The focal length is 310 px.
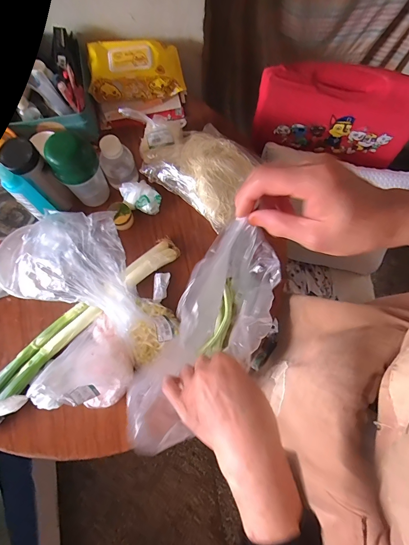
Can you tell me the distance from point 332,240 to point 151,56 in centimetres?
66.7

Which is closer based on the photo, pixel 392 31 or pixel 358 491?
pixel 358 491

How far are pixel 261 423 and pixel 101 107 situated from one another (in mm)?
752

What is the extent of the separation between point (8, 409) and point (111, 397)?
16.5 cm

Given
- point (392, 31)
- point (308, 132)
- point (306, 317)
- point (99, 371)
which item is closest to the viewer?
point (99, 371)

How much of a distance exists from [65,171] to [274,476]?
1.791 ft

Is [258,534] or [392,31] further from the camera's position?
[392,31]

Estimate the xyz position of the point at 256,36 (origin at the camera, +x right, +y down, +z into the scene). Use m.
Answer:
(0.161, -0.727, 0.948)

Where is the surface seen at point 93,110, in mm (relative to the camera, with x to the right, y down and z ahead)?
(-264, -384, 729)

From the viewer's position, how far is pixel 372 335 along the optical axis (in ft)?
1.32

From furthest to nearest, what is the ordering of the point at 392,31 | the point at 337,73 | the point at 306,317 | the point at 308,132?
the point at 392,31, the point at 308,132, the point at 337,73, the point at 306,317

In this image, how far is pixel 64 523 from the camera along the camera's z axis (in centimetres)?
113.8

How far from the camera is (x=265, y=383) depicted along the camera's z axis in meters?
0.65

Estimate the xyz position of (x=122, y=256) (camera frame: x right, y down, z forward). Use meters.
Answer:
(-0.162, -0.032, 0.606)

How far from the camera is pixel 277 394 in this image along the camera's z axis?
558 millimetres

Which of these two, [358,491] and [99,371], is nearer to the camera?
[358,491]

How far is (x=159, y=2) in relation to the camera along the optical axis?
67.1cm

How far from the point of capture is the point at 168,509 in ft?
4.00

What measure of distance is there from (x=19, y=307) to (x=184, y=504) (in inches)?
42.79

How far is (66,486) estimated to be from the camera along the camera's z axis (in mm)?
1178

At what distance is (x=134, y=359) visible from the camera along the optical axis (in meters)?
0.58

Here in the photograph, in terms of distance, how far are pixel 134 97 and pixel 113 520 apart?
1.45 m

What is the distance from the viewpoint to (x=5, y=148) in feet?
1.72
